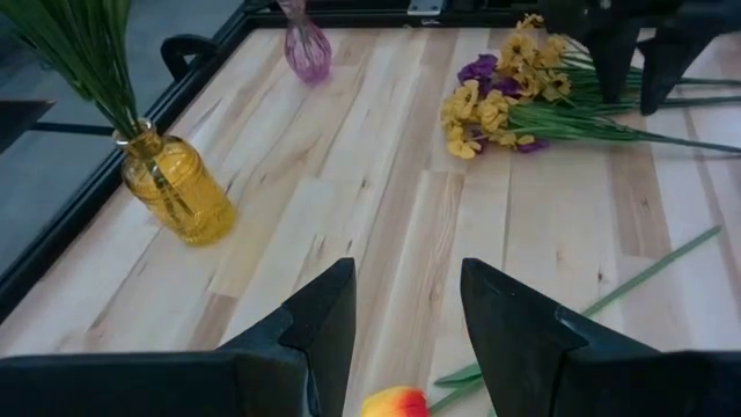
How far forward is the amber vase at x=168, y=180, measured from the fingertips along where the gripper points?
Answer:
211 millimetres in the pointing direction.
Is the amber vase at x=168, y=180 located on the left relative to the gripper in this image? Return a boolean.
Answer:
true
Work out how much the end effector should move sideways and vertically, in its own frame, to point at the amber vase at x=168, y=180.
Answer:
Go 186 millimetres to the left and 27 millimetres down.
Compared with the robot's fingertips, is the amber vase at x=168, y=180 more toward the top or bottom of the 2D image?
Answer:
The amber vase at x=168, y=180 is closer to the top edge than the robot's fingertips.
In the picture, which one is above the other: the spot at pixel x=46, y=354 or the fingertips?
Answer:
In the picture, the fingertips are above the spot at pixel x=46, y=354.
